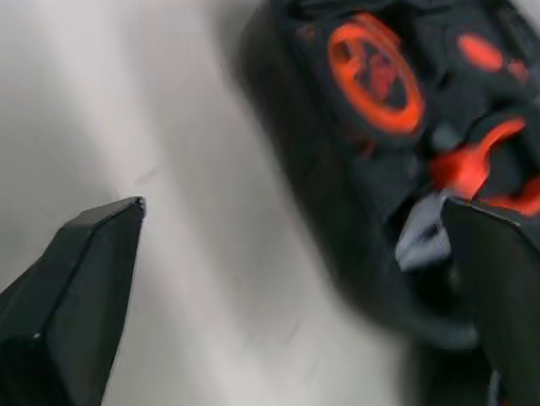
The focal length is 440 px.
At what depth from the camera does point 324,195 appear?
0.14m

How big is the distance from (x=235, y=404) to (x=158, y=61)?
0.10 metres

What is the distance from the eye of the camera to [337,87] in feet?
0.48

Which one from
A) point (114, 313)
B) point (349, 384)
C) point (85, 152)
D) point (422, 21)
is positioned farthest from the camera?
point (422, 21)

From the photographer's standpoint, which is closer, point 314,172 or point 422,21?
point 314,172

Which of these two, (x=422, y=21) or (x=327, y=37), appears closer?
(x=327, y=37)

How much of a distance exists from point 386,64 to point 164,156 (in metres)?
0.10

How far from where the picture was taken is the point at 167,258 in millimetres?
121

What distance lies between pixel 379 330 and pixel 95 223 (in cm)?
10.8

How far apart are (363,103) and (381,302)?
67 mm

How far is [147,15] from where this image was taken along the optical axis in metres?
0.14

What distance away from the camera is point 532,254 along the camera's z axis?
2.86 inches

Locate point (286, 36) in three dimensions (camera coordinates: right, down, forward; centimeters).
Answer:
(0.5, -5.4, 14.2)

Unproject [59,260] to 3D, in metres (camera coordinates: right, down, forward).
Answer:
(-0.033, 0.009, 0.068)

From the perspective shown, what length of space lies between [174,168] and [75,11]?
0.06 metres

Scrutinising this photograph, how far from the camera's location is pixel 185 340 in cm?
11.5

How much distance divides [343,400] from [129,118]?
0.11 meters

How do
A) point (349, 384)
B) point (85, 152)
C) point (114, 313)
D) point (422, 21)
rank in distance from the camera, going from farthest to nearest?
point (422, 21) → point (349, 384) → point (85, 152) → point (114, 313)

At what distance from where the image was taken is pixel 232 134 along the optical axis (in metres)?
0.14

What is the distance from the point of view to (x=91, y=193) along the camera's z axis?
4.53 inches

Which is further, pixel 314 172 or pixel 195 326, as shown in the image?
pixel 314 172

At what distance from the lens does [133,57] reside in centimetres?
13.4

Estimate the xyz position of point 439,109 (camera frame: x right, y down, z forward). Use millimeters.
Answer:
(72, -40, 188)
